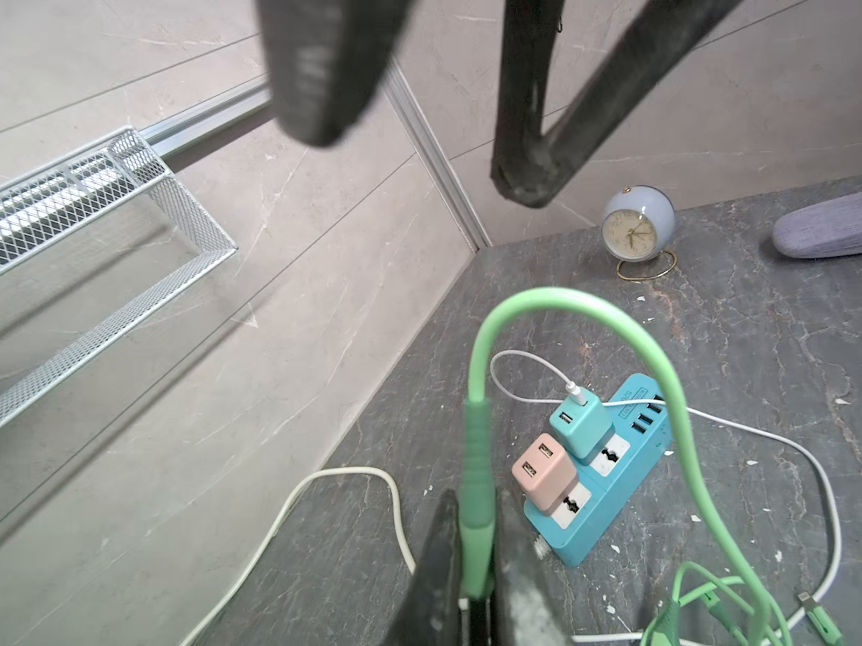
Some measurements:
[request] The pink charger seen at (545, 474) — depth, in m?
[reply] ~0.268 m
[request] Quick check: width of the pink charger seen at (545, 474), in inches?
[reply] ~1.7 in
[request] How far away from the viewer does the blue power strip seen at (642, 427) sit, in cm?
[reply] ~30.6 cm
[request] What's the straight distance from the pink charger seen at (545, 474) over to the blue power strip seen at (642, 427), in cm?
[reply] ~9.9 cm
